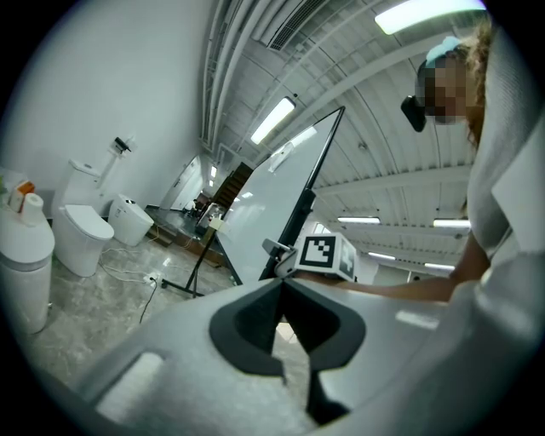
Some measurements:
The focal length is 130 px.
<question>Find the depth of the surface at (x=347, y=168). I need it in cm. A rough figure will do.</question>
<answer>Approximately 212 centimetres</answer>
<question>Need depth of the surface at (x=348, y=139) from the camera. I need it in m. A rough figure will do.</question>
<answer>Approximately 1.60 metres</answer>
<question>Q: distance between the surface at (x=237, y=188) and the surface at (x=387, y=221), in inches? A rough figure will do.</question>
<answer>Approximately 183 inches</answer>
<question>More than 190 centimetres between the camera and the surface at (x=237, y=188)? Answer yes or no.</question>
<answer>Yes</answer>
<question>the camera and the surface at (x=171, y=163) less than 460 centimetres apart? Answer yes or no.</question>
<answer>Yes</answer>
